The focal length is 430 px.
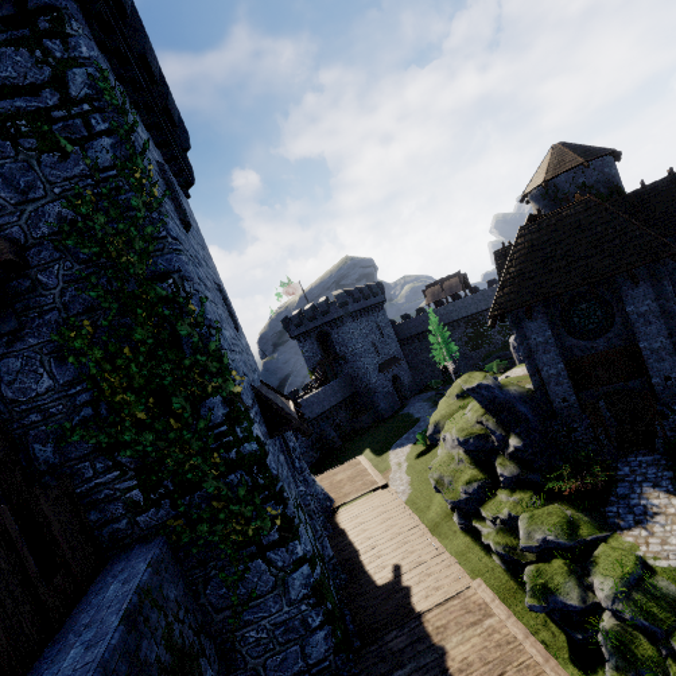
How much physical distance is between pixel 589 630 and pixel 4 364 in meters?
16.3

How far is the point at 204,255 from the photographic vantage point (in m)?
13.9

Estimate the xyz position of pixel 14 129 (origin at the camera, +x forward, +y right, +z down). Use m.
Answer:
(7.94, -5.48, -3.52)

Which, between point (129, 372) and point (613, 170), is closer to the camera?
point (129, 372)

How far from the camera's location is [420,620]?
854cm

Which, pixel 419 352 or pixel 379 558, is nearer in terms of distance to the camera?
pixel 379 558

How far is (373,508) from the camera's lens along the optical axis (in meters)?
15.1

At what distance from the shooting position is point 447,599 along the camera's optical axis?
876cm

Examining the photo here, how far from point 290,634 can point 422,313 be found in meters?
63.6

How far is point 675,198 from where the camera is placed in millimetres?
23971

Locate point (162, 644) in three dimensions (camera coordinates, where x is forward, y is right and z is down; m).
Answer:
(5.70, -2.30, 4.05)

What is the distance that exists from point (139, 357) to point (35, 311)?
6.21 feet

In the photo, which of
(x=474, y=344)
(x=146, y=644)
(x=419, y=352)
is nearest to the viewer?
(x=146, y=644)

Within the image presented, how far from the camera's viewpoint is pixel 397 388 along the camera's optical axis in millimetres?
61405

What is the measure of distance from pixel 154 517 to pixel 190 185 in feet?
45.9

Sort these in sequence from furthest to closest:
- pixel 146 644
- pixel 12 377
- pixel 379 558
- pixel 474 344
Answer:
1. pixel 474 344
2. pixel 379 558
3. pixel 12 377
4. pixel 146 644

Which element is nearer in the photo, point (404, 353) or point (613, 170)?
point (613, 170)

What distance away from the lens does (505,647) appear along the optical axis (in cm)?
703

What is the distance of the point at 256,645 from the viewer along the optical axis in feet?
26.1

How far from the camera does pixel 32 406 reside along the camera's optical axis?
7731mm

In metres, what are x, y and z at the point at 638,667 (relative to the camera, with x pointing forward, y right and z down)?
(10.30, 7.84, 8.58)

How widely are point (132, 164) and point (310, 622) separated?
29.8 feet

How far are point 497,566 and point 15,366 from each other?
17870mm
